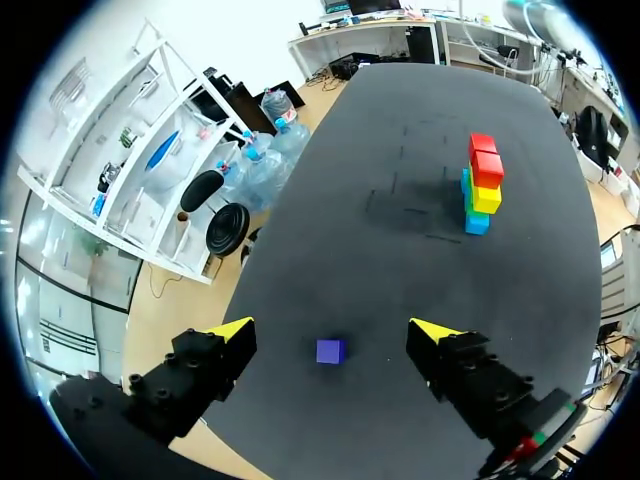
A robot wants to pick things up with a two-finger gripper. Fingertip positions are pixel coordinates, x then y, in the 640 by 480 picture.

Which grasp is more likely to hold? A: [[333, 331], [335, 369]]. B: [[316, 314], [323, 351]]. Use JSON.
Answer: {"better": "A", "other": "finger_hits_object"}

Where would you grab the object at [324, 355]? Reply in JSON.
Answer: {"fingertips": [[315, 349], [353, 351]]}

